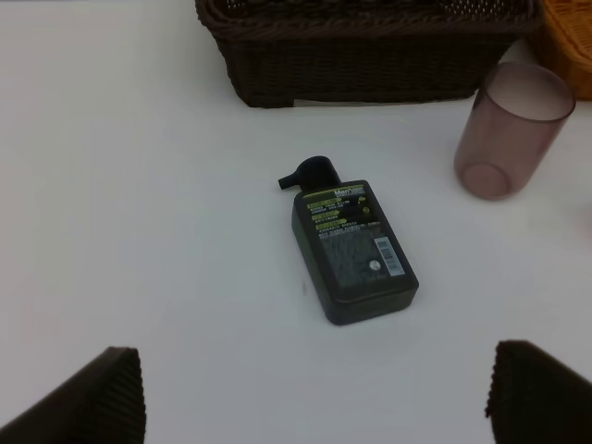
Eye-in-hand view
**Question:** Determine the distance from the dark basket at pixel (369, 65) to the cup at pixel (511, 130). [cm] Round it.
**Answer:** That's roughly 14 cm.

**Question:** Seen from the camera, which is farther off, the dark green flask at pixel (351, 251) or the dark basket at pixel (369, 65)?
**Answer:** It's the dark basket.

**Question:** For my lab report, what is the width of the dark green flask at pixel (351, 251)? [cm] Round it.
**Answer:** About 7 cm across.

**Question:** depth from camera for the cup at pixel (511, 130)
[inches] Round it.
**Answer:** Its depth is about 16 in.

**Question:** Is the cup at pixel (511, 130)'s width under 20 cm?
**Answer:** Yes

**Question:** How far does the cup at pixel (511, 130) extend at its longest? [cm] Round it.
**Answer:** Looks like 11 cm.

